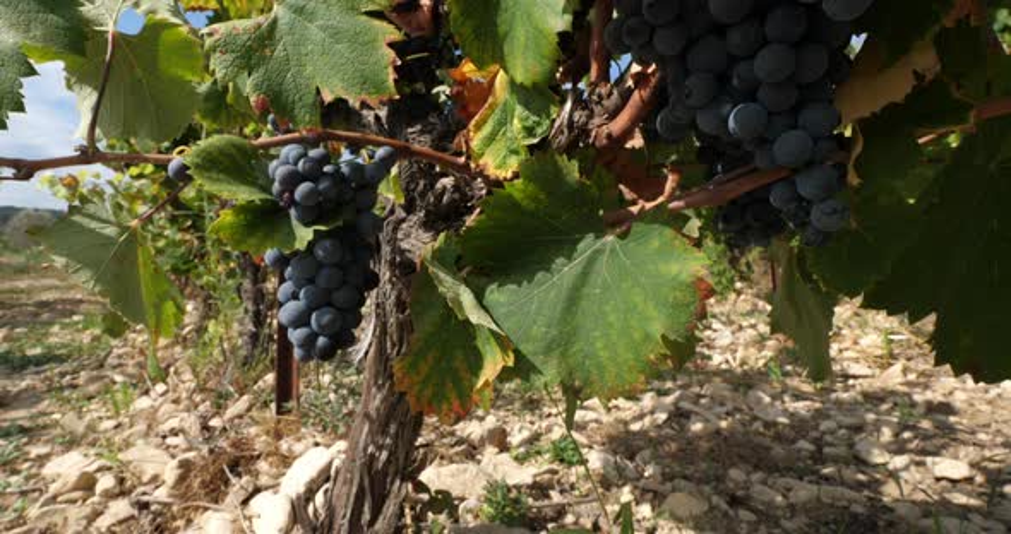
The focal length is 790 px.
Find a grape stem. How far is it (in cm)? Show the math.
Location: (374, 141)
Edges: (0, 161), (487, 178)
Size in pixels = sqrt((487 - 0)^2 + (178 - 161)^2) = 487 px
Actual size: about 33.2 cm
Distance = focal length * actual size / size in pixels = 790 * 33.2 / 487 = 53.9 cm
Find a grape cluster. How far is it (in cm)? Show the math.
Location: (331, 252)
Edges: (317, 358), (328, 153)
Size in pixels = sqrt((328 - 317)^2 + (358 - 153)^2) = 205 px
Actual size: about 14.0 cm
Distance = focal length * actual size / size in pixels = 790 * 14.0 / 205 = 54.0 cm
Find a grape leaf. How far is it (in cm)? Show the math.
Location: (580, 279)
Edges: (489, 197), (662, 353)
Size in pixels = sqrt((662 - 489)^2 + (353 - 197)^2) = 233 px
Actual size: about 13.4 cm
Distance = focal length * actual size / size in pixels = 790 * 13.4 / 233 = 45.4 cm
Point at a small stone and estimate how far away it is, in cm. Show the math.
Location: (456, 480)
Edges: (418, 476), (487, 481)
Size in pixels = sqrt((487 - 418)^2 + (481 - 476)^2) = 69 px
Actual size: about 8.4 cm
Distance = focal length * actual size / size in pixels = 790 * 8.4 / 69 = 96.2 cm
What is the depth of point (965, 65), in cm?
38.7
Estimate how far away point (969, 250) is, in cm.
47.7
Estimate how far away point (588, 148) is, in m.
0.507
